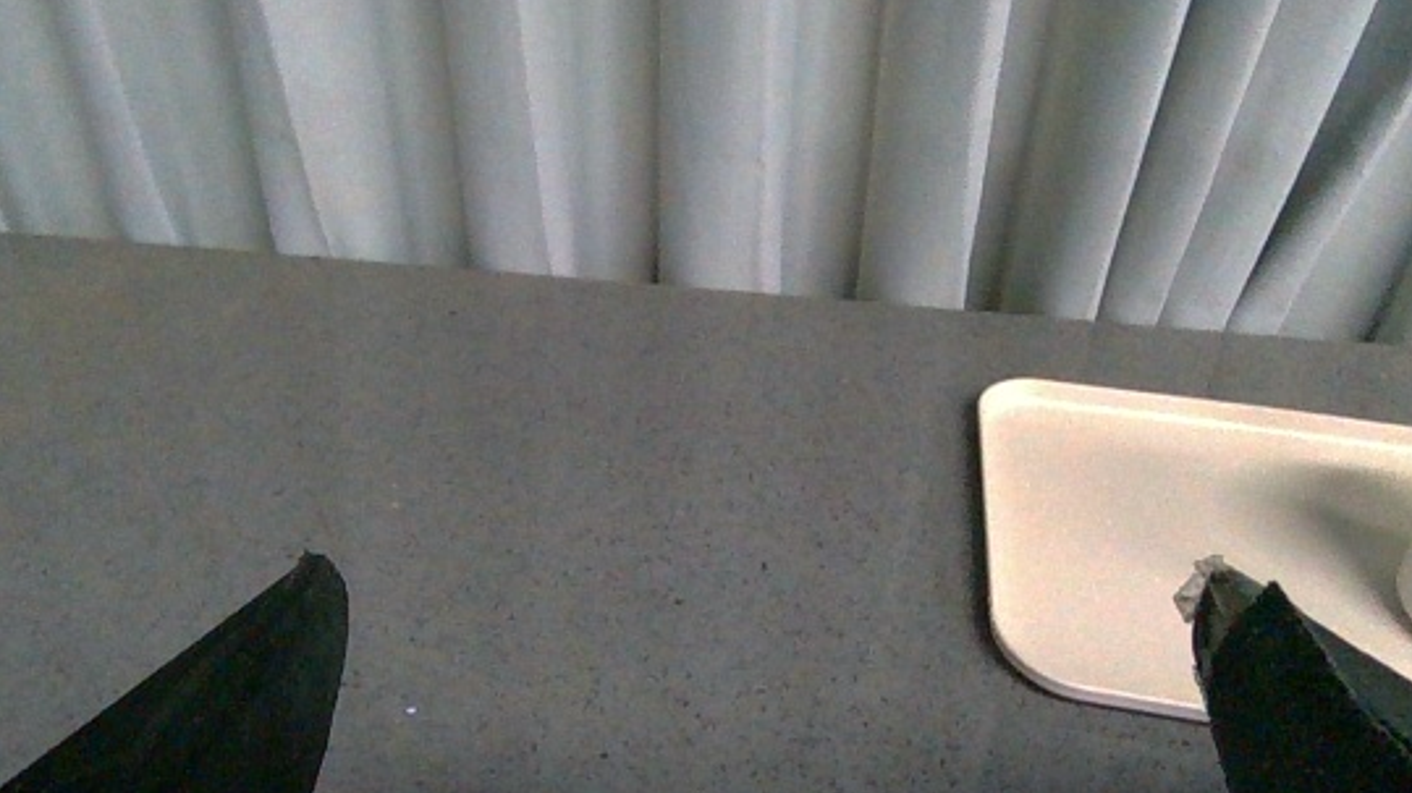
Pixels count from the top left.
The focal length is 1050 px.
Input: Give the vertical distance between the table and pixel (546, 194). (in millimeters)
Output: 66 millimetres
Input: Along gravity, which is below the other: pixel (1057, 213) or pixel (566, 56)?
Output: Pixel (1057, 213)
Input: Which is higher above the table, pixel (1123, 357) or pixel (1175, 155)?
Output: Pixel (1175, 155)
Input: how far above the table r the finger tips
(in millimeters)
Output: 236 millimetres
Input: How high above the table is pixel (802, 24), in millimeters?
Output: 175 millimetres
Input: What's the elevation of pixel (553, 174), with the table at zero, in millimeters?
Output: 78 millimetres
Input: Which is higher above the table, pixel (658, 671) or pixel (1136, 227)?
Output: Pixel (1136, 227)
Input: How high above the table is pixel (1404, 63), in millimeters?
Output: 178 millimetres
